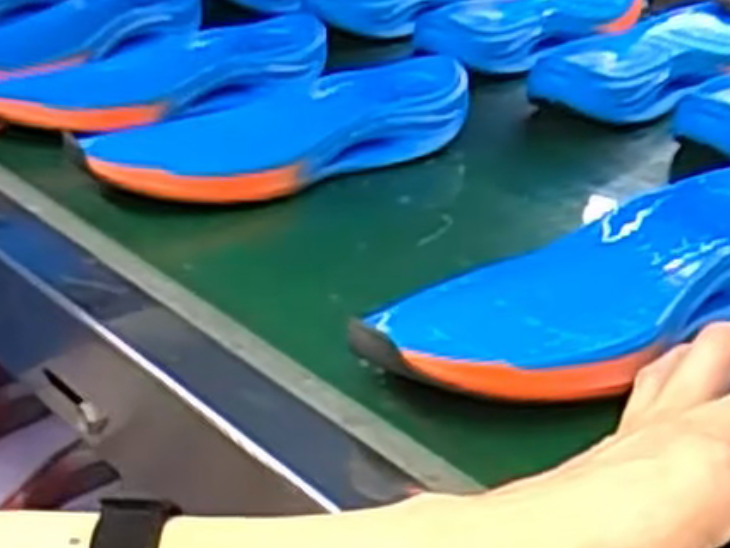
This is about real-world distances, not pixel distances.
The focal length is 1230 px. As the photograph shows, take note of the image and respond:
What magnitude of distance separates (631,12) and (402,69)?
0.296m

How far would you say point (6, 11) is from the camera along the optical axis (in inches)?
40.86

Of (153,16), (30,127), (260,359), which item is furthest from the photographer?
(153,16)

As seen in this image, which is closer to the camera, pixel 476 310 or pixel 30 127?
pixel 476 310

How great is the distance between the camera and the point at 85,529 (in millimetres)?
373

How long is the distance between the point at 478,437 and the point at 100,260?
0.778 feet

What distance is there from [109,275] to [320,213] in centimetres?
15.3

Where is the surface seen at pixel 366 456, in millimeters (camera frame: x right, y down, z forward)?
(1, 72, 484)

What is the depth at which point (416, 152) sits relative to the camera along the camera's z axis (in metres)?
0.772

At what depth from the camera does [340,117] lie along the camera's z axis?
76.6 centimetres

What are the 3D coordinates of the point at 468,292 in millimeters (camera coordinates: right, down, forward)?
(47, 9, 558)

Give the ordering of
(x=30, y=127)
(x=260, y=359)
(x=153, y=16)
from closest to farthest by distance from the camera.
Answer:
(x=260, y=359), (x=30, y=127), (x=153, y=16)

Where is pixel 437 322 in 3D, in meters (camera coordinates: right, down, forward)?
(0.032, 0.021, 0.547)

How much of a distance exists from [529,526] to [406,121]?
1.425 feet

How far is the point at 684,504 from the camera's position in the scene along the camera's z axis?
13.96 inches

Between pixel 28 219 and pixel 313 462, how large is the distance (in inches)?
11.35

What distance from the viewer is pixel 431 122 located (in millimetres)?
776

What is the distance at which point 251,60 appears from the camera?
86.6cm

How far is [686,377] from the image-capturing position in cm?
39.7

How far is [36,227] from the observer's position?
2.244ft

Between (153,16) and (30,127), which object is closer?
(30,127)

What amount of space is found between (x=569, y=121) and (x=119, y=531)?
1.712ft

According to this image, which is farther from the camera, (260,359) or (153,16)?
(153,16)
